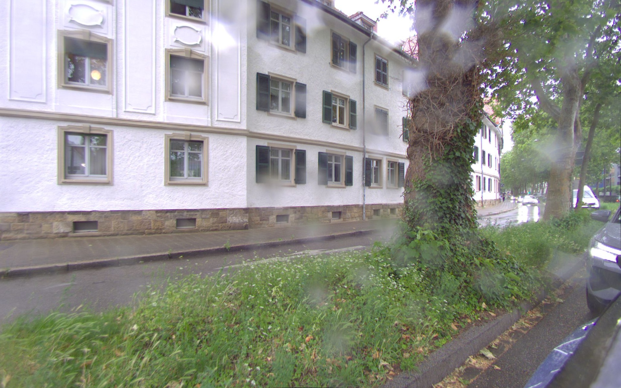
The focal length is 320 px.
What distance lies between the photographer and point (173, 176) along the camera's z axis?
468 inches

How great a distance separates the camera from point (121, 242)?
939 cm

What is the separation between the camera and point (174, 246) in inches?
352

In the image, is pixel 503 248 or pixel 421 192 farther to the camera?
pixel 503 248

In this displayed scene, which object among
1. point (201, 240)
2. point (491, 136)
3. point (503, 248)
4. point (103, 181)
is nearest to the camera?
point (503, 248)

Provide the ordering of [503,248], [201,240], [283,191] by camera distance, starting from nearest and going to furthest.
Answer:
[503,248], [201,240], [283,191]

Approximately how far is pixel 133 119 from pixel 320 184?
825cm

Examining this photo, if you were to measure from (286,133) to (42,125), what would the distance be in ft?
27.9

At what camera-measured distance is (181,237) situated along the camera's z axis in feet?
34.5

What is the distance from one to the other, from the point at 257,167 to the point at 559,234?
33.3 feet

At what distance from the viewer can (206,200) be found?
40.1 feet

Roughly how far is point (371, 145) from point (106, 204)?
13145 mm

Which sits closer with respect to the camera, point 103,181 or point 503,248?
point 503,248

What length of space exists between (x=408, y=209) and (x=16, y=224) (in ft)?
37.8

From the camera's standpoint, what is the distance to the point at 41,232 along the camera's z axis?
10070 millimetres

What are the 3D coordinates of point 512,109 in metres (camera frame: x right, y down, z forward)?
(12.20, -4.60, 19.02)

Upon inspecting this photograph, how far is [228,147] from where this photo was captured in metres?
12.5

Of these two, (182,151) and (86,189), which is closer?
(86,189)

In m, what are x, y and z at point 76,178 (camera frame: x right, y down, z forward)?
(-7.62, -0.38, 10.66)

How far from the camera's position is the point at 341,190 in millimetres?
16487

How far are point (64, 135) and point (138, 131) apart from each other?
217 cm

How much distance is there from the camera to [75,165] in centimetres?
1103

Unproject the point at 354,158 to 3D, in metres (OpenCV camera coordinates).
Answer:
(2.57, -1.64, 17.21)
